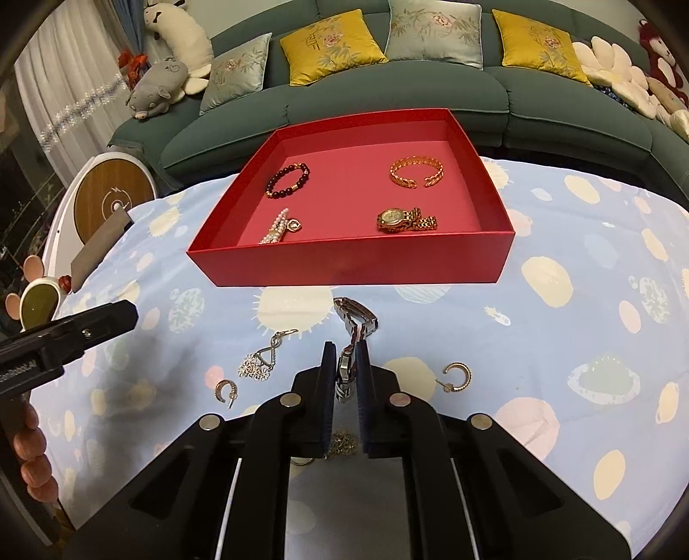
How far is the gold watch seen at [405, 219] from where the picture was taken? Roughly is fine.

It's about 0.21 metres away.

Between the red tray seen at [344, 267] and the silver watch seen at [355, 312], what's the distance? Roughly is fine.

They're about 0.03 metres apart.

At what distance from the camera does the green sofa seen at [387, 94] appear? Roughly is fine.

Roughly 0.63 metres.

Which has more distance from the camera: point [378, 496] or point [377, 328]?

Point [377, 328] is farther.

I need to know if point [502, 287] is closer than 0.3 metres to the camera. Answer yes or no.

Yes

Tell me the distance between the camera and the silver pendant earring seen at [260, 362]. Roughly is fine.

Looks like 0.17 metres.

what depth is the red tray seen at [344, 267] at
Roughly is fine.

The red tray seen at [344, 267] sits about 0.18 metres away.

